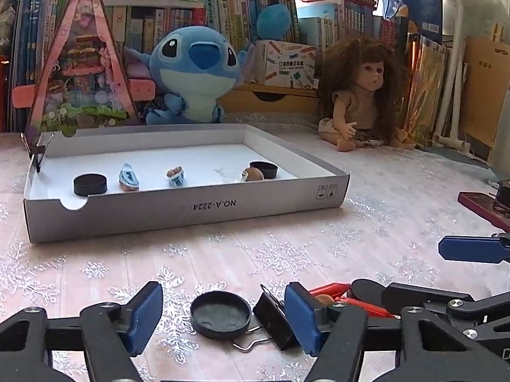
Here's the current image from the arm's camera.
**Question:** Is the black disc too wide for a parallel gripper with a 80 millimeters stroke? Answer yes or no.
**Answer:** No

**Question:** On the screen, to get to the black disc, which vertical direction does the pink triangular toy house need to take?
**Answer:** down

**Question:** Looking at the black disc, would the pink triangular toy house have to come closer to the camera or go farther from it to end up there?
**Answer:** closer

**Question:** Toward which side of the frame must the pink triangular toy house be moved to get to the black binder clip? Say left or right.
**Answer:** right

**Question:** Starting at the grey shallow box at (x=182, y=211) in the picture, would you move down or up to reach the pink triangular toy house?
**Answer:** up

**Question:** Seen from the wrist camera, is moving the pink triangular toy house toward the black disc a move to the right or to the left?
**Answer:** right

